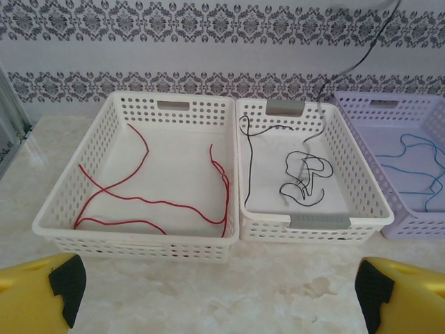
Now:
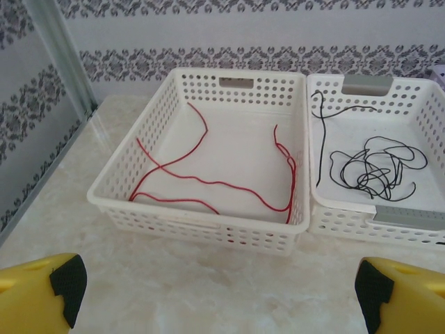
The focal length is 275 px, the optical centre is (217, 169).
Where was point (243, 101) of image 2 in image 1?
[180, 121]
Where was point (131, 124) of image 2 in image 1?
[71, 147]
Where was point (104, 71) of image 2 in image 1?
[37, 92]
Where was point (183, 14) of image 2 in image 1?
[120, 42]
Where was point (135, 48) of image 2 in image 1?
[70, 71]
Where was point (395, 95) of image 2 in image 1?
[307, 116]
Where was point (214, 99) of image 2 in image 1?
[153, 120]
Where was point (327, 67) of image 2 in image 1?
[253, 90]
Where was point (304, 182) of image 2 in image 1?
[235, 199]
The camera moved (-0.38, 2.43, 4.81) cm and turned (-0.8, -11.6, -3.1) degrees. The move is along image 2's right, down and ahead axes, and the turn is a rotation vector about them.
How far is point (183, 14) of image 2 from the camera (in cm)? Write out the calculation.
Match in image 1: (120, 42)
Lens distortion: small
Without the rotation = (120, 42) rotated by (0.8, 11.6, 3.1) degrees = (185, 40)
Parallax in y = 40 - 14 = 26 px
Pixels from centre = 40 - 169 = -129 px
Depth = (focal length · move down - pixels from centre · move ahead) / parallax = (275 · 2.43 - (-129) · 4.81) / 26 = (668.25 - (-620.49)) / 26 = 1288.74 / 26 = 49.6 cm
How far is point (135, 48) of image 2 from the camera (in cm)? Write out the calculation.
Match in image 1: (70, 71)
Lens distortion: small
Without the rotation = (70, 71) rotated by (0.8, 11.6, 3.1) degrees = (140, 69)
Parallax in y = 69 - 48 = 21 px
Pixels from centre = 69 - 169 = -100 px
Depth = (focal length · move down - pixels from centre · move ahead) / parallax = (275 · 2.43 - (-100) · 4.81) / 21 = (668.25 - (-481)) / 21 = 1149.25 / 21 = 54.7 cm
